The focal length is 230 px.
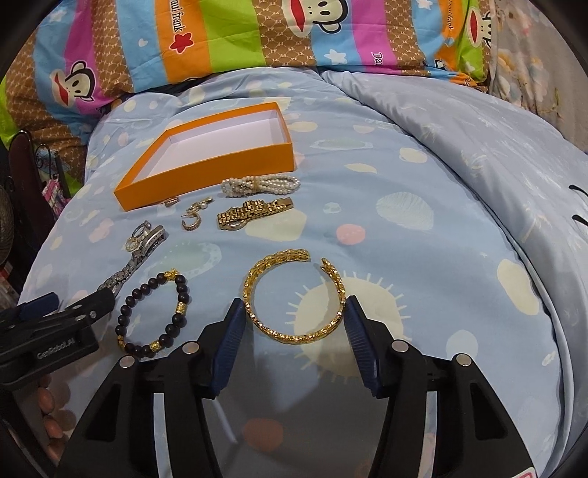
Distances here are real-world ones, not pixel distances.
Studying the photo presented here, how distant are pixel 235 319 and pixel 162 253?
0.110 m

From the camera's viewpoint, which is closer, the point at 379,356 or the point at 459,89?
the point at 379,356

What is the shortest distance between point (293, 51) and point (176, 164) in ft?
1.660

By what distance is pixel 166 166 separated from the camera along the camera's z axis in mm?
278

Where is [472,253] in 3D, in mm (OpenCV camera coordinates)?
(133, 5, 133)

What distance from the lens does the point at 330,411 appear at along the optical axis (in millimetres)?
88

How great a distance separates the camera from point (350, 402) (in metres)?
0.090

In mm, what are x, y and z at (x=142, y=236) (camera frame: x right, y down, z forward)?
(-147, -11, 184)

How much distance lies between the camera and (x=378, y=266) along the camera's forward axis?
0.139 metres

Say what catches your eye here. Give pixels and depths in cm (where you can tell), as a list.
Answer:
- colourful monkey-print pillow (257,33)
- gold chain bracelet (294,293)
- pearl bracelet (260,185)
- dark bead bracelet (154,313)
- gold watch band (253,213)
- rumpled blue duvet (477,147): 18.1 cm

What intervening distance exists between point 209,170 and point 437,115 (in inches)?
13.01

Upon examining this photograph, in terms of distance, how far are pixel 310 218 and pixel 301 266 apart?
0.144 feet

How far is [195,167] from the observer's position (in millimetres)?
196

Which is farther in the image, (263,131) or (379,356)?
(263,131)

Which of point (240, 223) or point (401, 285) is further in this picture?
point (240, 223)

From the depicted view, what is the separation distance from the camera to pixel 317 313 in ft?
0.407

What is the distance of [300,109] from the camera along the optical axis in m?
0.363

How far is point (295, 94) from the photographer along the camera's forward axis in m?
0.401
